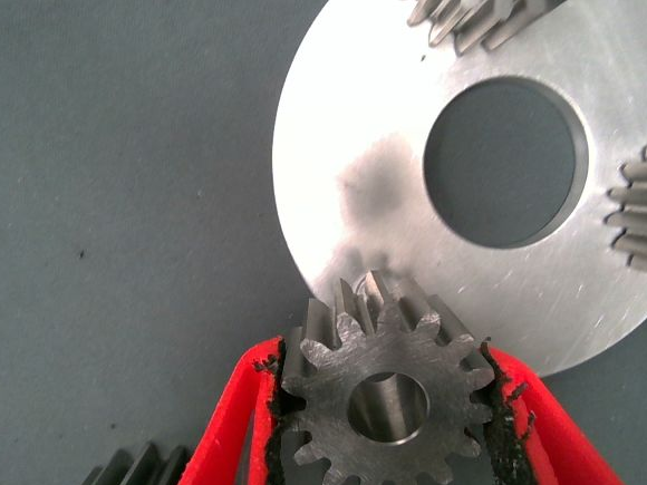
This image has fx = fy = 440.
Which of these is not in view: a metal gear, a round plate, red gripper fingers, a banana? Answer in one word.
Banana

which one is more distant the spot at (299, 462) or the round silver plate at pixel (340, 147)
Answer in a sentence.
When the spot at (299, 462) and the round silver plate at pixel (340, 147) are compared by camera distance, the farther is the round silver plate at pixel (340, 147).

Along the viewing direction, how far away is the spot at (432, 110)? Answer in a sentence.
In this image, the depth of the spot at (432, 110) is roughly 12.6 cm.

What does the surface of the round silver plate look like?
It is smooth, shiny metal with some small scratches and soft reflections.

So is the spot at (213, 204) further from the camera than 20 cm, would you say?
no

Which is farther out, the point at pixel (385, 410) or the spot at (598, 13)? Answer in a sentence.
Depth comparison of the point at pixel (385, 410) and the spot at (598, 13): the farther is the spot at (598, 13).

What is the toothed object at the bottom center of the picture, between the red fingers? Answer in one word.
Gear

